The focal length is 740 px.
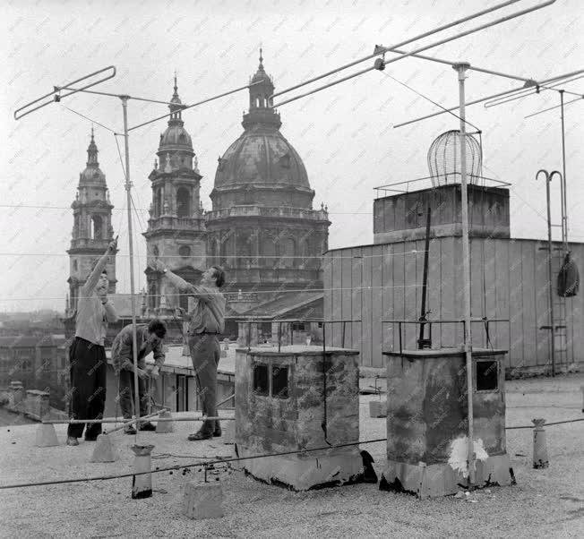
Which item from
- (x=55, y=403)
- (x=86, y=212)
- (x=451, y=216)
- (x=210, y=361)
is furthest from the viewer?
(x=86, y=212)

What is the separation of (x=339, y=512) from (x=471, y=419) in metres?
1.94

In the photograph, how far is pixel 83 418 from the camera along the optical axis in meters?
11.7

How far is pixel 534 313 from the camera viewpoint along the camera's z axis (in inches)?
1007

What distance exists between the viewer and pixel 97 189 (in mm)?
73812

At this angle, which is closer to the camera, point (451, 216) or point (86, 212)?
point (451, 216)

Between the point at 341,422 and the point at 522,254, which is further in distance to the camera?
the point at 522,254

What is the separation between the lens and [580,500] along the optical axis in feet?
27.9

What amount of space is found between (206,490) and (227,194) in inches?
2771

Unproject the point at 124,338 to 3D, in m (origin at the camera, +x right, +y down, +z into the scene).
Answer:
(-2.83, 1.17, 12.38)

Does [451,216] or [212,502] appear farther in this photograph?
[451,216]

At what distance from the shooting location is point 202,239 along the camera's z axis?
70750 mm

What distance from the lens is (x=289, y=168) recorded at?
79.2 meters

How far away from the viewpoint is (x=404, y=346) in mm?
25297

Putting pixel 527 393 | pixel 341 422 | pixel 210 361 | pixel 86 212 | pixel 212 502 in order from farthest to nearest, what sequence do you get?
1. pixel 86 212
2. pixel 527 393
3. pixel 210 361
4. pixel 341 422
5. pixel 212 502

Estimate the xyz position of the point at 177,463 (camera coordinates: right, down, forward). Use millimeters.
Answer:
(-1615, 2742, 10406)

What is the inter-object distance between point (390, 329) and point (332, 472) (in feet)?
54.9

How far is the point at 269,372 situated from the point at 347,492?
68.9 inches

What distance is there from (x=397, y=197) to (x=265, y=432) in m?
18.6

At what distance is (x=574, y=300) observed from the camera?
27188 mm

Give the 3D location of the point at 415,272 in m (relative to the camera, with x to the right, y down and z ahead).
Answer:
(4.17, 0.11, 24.89)

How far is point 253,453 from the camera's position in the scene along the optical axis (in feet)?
31.5

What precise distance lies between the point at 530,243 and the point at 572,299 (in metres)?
3.10
